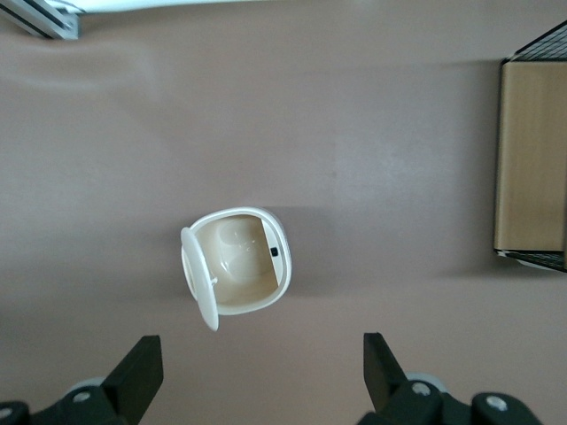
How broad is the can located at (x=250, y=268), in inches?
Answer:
approx. 5.5 in
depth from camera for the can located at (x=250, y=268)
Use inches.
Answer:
approx. 20.9 in
